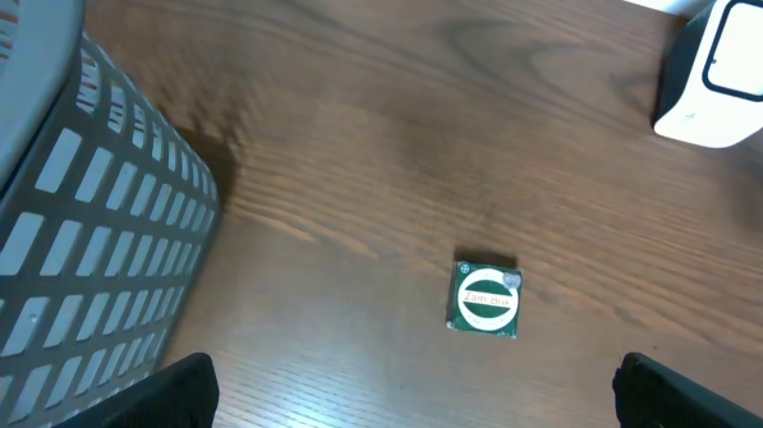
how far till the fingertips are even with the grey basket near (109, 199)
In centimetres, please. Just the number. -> 12.1
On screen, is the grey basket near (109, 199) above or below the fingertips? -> above
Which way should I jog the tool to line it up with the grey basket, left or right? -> left
